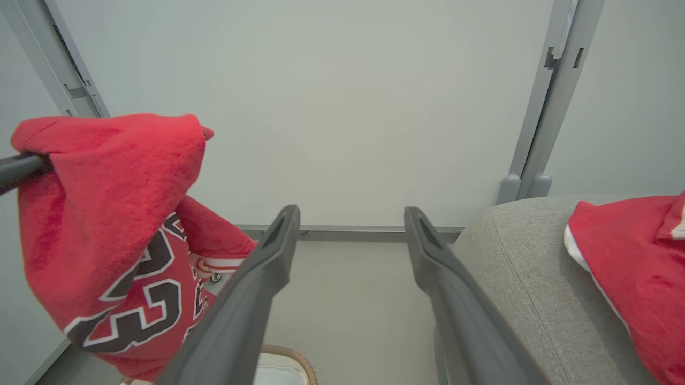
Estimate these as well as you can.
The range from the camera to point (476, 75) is 49 centimeters.
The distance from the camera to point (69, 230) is 15 centimeters.
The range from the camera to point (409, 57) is 49 centimeters.
